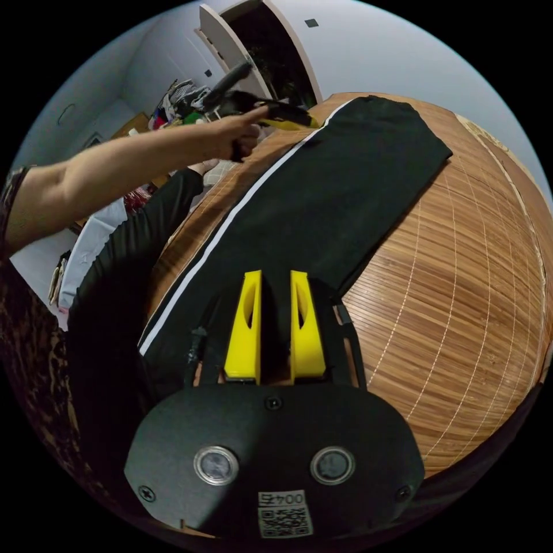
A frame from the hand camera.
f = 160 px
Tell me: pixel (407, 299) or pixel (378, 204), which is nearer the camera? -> Pixel (407, 299)
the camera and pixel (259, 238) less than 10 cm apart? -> No
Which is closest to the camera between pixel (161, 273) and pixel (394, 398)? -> Pixel (394, 398)
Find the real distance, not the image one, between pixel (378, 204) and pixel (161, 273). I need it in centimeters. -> Approximately 40.8 cm
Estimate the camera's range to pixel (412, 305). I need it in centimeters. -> Approximately 12.9 cm
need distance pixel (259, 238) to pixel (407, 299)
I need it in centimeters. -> Approximately 18.2 cm
